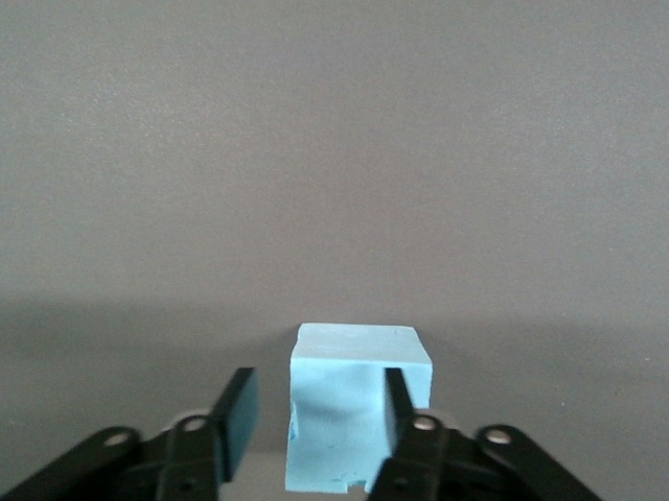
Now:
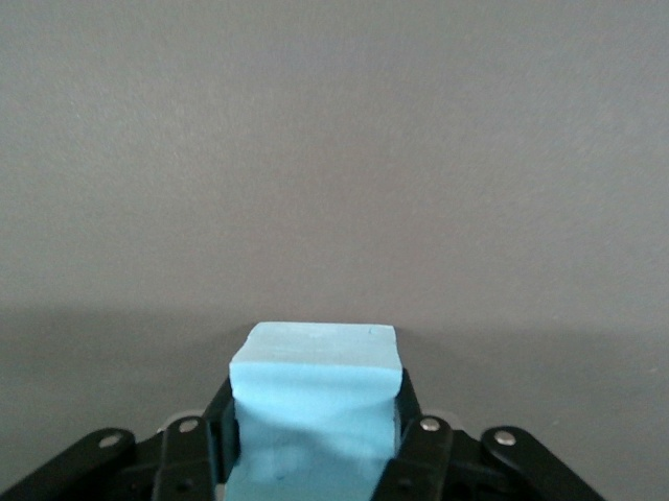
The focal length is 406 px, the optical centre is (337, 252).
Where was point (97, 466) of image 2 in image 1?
on the gripper
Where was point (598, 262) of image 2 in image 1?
[600, 264]
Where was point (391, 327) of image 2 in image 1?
[412, 328]
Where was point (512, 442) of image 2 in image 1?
on the gripper
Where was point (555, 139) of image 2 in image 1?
[563, 153]
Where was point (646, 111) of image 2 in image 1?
[644, 127]
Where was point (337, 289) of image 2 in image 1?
[366, 291]
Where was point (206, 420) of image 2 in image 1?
on the gripper
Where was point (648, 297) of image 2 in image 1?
[644, 295]
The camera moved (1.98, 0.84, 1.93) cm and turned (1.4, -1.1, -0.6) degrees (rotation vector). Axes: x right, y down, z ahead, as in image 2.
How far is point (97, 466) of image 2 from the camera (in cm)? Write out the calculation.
Match in image 1: it moves with the camera, so can't triangulate
Depth ≈ 9.7 cm
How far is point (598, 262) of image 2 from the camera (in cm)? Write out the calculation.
Match in image 1: (600, 264)
Lens distortion: small
Corrected for the turn = (600, 264) rotated by (-1.4, 1.1, 0.6) degrees = (611, 277)
Disparity in y = 277 - 262 = 15 px
Pixels from centre = 277 - 252 = 25 px
Depth = (focal length × move down - pixels from centre × move ahead) / disparity = (406 × 0.84 - 25 × 1.93) / 15 = (341.04 - 48.25) / 15 = 292.79 / 15 = 19.5 cm
